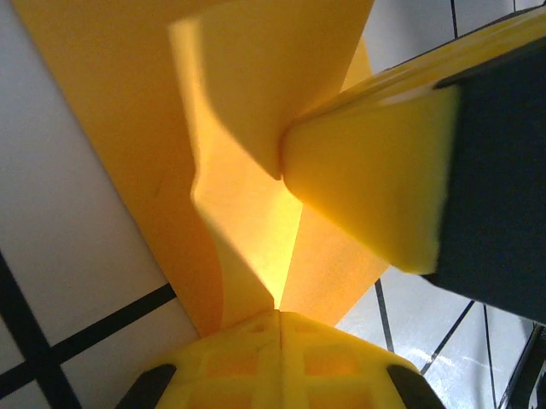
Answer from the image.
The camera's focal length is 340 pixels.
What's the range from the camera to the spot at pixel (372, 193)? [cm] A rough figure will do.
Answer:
6 cm
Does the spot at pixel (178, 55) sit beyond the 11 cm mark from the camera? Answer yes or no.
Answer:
No
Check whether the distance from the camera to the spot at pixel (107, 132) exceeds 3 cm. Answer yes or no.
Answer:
Yes
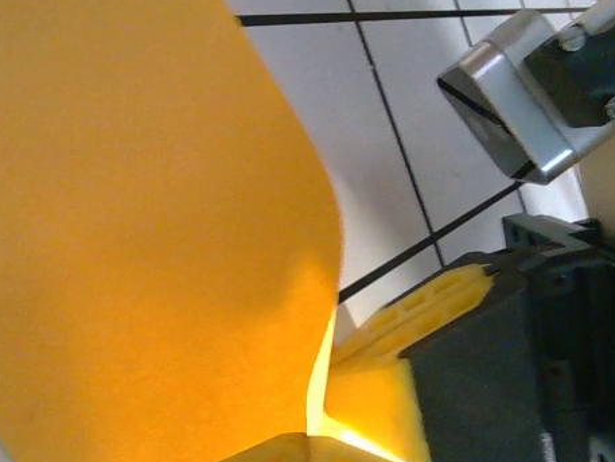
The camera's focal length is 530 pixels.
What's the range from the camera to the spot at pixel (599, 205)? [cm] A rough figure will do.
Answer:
16 cm
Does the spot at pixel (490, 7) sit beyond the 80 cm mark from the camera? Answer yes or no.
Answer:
No
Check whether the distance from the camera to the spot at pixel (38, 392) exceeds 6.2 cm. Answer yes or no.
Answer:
Yes
